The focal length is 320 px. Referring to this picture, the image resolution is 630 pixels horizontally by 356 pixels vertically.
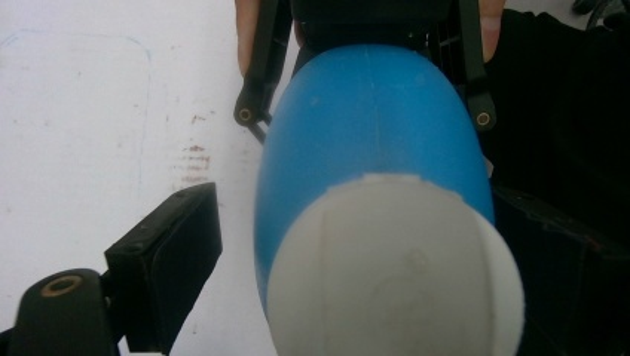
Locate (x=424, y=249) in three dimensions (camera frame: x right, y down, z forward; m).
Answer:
(0.021, 0.014, 0.061)

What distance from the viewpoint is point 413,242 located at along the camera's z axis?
6.1cm

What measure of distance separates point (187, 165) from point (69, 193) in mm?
141

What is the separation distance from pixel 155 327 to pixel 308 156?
0.050 meters

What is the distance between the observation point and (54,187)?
0.361 meters

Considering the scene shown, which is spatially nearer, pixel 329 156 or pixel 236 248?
pixel 329 156

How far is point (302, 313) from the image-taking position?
63 mm

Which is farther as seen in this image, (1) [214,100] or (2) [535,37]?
(2) [535,37]

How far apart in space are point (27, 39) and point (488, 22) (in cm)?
46.8

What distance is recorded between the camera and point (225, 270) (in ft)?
1.159

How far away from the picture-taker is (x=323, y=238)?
0.064 metres

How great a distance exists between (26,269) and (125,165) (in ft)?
0.542

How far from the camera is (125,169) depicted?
357 millimetres

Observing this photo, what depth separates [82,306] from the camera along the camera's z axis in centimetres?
5.7

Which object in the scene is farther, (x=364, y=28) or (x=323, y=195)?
(x=364, y=28)

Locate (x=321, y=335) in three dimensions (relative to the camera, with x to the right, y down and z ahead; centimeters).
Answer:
(0.2, 3.0, 6.1)

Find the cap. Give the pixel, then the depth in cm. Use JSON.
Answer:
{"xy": [394, 273], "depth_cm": 6.1}

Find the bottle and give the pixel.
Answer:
(372, 126)

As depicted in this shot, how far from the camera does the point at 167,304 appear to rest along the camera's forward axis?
0.238ft
